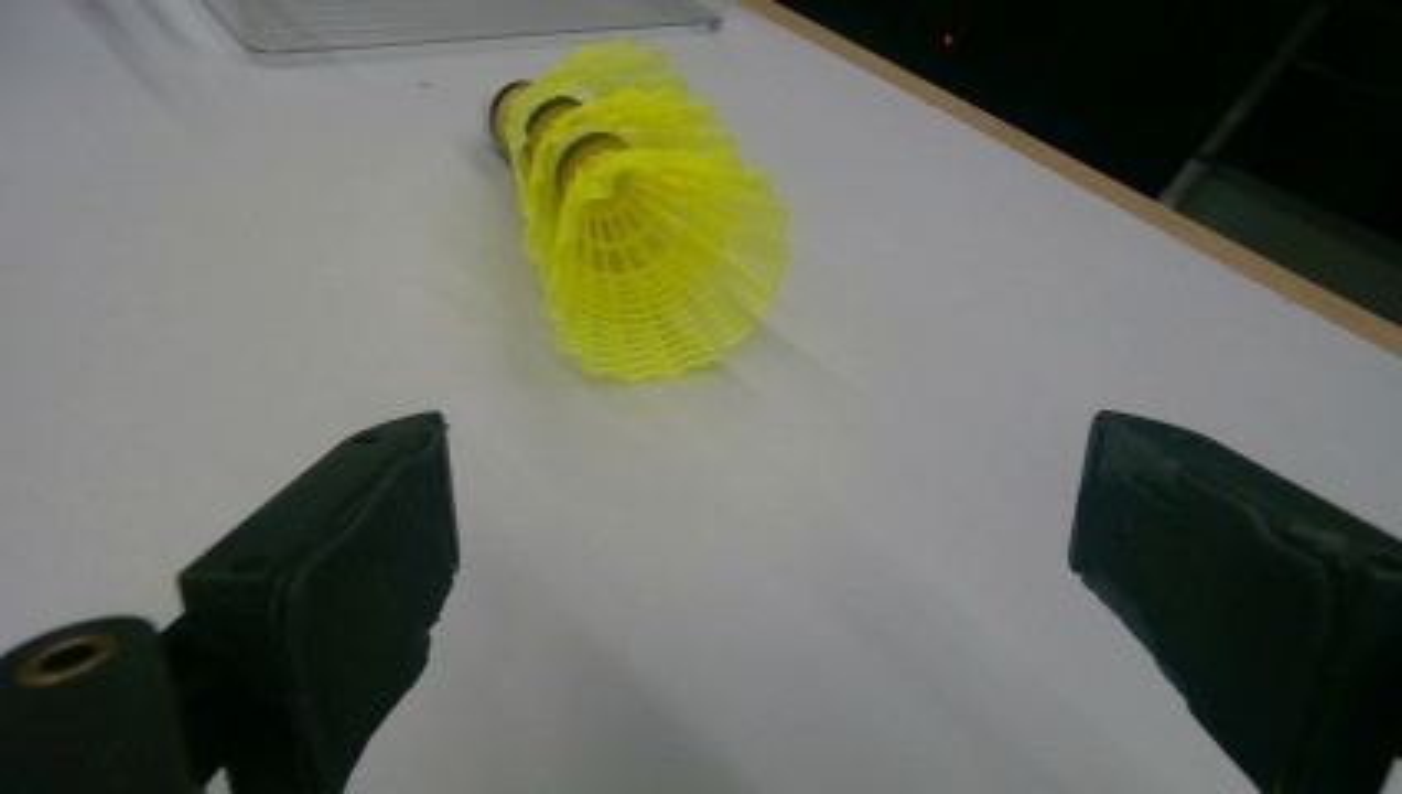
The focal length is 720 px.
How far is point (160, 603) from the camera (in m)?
0.128
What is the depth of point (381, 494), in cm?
7.2
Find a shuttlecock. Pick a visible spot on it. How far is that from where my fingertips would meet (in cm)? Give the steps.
Where the fingertips would meet: pixel (756, 438), depth ≈ 11.2 cm
Shuttlecock: pixel (656, 220), depth ≈ 20.5 cm
Ahead = object depth - fingertip depth = 20.5 - 11.2 = 9.3 cm
Right of the fingertips ≈ -2.1 cm
Down from the fingertips ≈ -5.7 cm
Total distance = √(ahead² + right² + down²) = √(9.3² + (-2.1)² + (-5.7)²) = 11.1 cm
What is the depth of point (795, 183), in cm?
29.7
